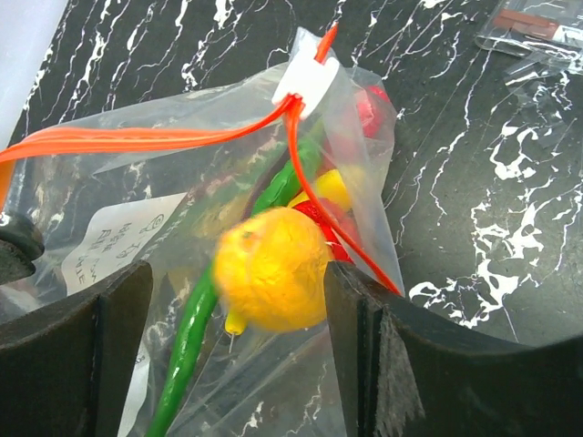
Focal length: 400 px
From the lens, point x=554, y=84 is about 293 millimetres away.
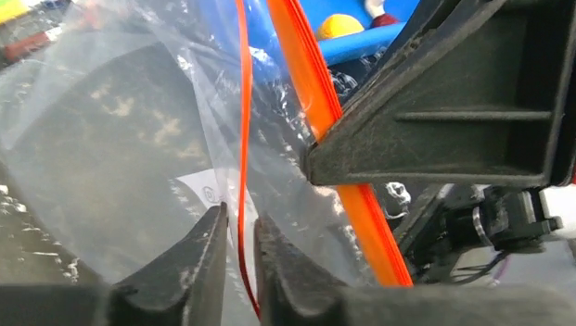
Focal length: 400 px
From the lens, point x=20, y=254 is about 305 millimetres away.
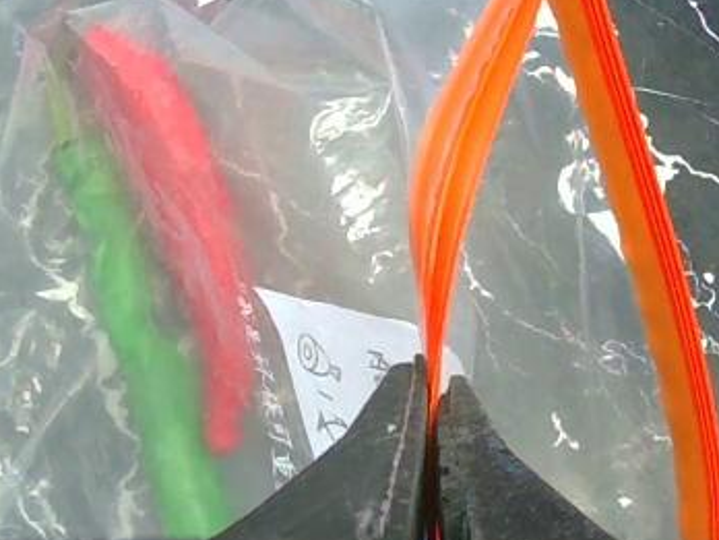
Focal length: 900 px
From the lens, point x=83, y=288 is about 317 millimetres away.
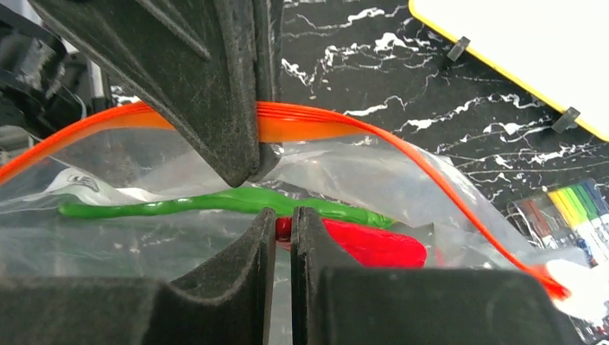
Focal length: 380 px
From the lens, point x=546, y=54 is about 423 millimetres away.
